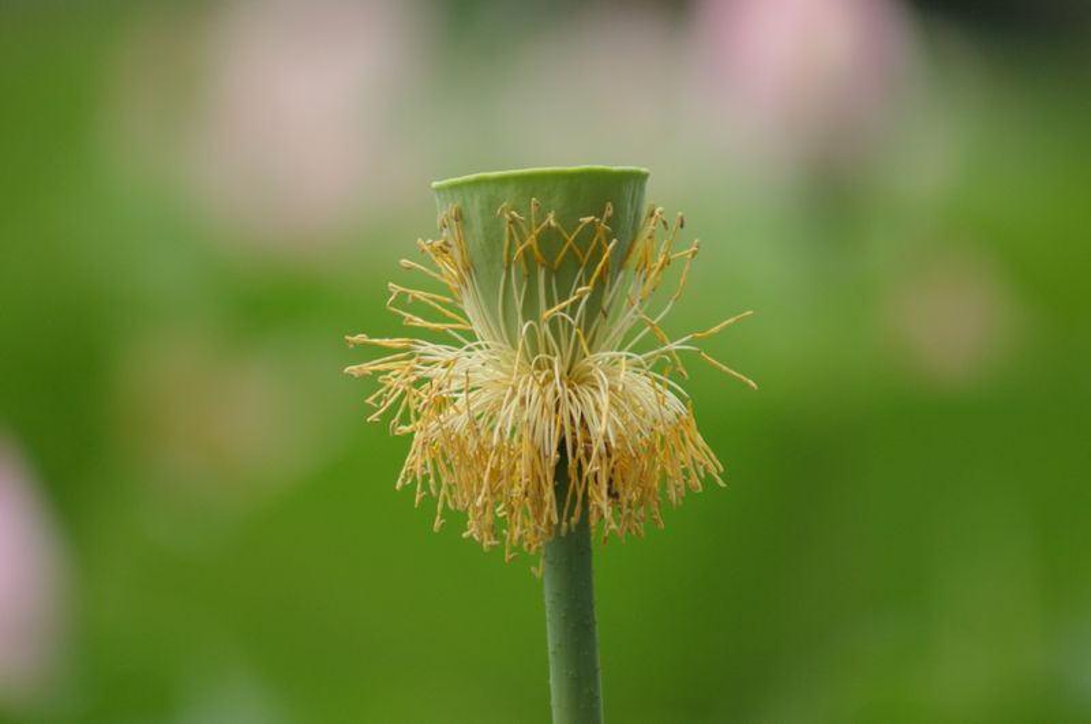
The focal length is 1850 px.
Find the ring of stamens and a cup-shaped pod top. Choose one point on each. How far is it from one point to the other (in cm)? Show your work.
Ring of stamens: at (547, 381), depth ~ 31.2 cm
Cup-shaped pod top: at (542, 251), depth ~ 29.6 cm
Offset in the image plane ~ 2.1 cm
Depth offset = 31.2 - 29.6 = 1.6 cm
Total distance = sqrt(offset in the image plane**2 + depth offset**2) = sqrt(2.1**2 + 1.6**2) = 2.6 cm
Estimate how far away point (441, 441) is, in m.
0.318
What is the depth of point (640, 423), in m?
0.313
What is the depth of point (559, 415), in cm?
30.6
